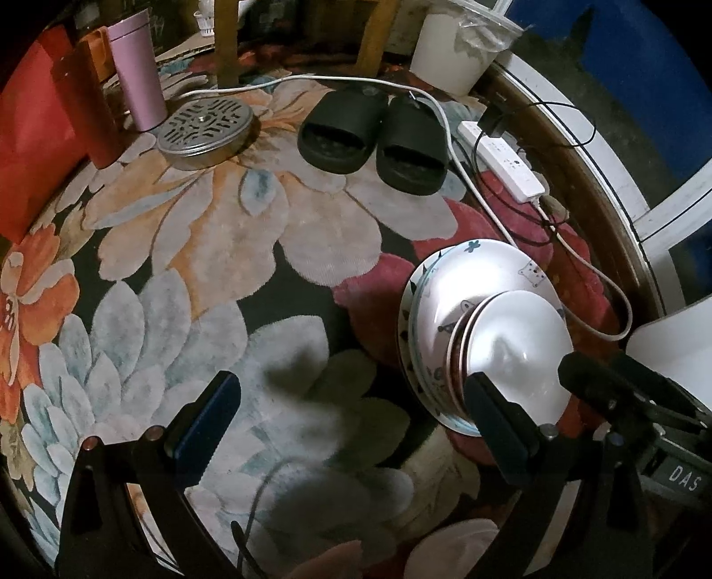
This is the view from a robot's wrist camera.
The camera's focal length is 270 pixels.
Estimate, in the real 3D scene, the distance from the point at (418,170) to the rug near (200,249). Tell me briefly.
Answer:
Roughly 27.7 centimeters in a straight line.
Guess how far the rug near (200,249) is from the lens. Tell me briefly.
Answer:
Estimated at 24.7 centimeters.
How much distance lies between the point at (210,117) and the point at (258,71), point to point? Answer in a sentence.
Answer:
They're about 24.1 centimeters apart.
